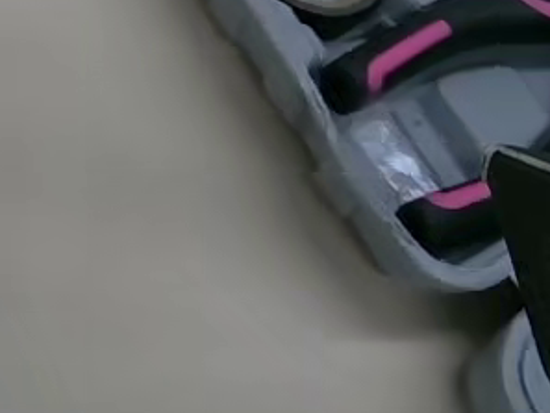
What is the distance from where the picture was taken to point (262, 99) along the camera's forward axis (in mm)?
181

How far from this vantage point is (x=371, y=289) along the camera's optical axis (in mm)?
168

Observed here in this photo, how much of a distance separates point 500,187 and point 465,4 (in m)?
0.096

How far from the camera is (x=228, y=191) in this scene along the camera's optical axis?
16.8 centimetres

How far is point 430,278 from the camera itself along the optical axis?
0.154 metres

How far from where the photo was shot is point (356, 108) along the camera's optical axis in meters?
0.169

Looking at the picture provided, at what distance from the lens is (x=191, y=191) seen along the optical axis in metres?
0.166

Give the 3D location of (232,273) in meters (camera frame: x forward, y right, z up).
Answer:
(0.161, -0.010, -0.014)

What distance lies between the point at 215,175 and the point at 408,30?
0.188 feet

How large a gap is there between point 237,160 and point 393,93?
0.040m

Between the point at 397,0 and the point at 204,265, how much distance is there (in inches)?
3.48

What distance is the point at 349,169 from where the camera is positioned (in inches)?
6.41

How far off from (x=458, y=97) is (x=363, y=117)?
27 mm

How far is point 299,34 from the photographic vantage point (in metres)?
0.173

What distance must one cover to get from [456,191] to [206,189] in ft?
0.182

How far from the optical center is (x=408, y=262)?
15.5 centimetres

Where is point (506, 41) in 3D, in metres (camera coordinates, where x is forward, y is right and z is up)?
(0.188, 0.059, 0.042)

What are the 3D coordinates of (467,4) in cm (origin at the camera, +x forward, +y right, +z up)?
(18.1, 4.8, 5.0)
